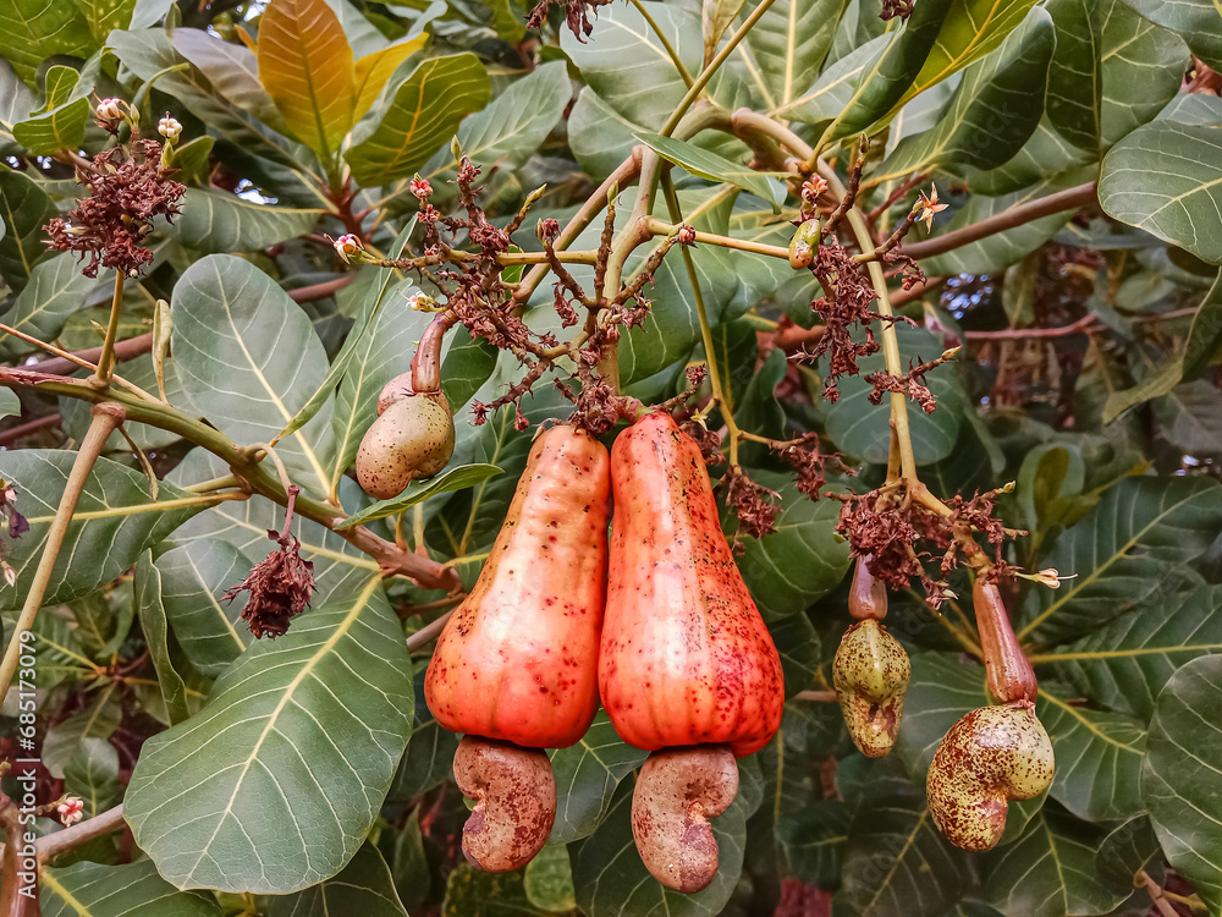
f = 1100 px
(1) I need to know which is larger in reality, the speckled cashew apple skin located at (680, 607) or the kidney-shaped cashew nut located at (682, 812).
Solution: speckled cashew apple skin
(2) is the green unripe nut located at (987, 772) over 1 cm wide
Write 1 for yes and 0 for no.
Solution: 1
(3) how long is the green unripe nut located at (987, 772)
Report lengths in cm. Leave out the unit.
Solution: 3.6
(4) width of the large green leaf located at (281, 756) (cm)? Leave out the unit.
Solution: 5.2
